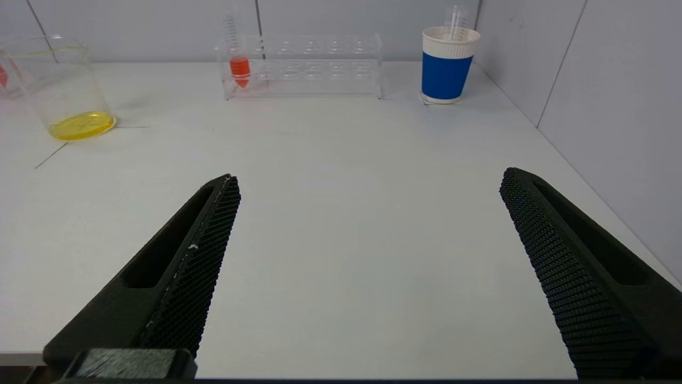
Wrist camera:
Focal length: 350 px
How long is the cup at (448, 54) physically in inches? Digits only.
3.5

